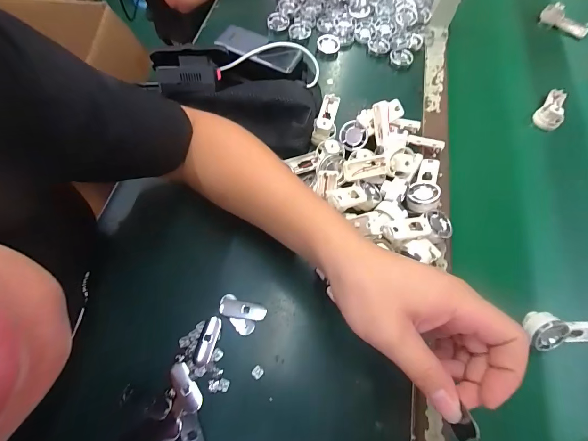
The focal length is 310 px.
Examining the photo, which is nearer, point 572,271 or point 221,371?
point 221,371

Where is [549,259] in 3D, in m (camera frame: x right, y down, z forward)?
(0.373, 0.057, 0.459)

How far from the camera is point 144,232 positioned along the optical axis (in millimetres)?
403

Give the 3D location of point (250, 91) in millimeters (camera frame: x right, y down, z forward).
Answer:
(-58, -173, 421)

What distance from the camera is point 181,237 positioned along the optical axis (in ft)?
1.334

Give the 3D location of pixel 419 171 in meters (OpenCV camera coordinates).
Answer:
(0.172, -0.067, 0.430)

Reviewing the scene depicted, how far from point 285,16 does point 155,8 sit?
47.5cm

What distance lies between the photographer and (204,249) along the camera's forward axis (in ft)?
1.315

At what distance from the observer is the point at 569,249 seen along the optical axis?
17.89 inches

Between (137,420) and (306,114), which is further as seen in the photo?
(306,114)

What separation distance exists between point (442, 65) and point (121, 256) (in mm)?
589

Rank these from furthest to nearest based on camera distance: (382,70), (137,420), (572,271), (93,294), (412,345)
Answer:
(382,70) > (572,271) > (93,294) > (137,420) > (412,345)

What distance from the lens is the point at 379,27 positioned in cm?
56.2

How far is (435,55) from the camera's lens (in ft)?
1.832

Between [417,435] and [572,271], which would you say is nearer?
[417,435]

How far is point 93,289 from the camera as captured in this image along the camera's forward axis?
1.202ft

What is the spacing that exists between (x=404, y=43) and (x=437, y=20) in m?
0.110

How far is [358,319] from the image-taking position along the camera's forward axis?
22.3 cm

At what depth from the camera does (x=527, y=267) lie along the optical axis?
1.519 ft

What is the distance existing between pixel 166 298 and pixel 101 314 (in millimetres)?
70

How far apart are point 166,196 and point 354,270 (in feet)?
0.948

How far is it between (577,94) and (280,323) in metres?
0.671

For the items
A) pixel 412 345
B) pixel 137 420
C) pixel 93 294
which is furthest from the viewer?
pixel 93 294
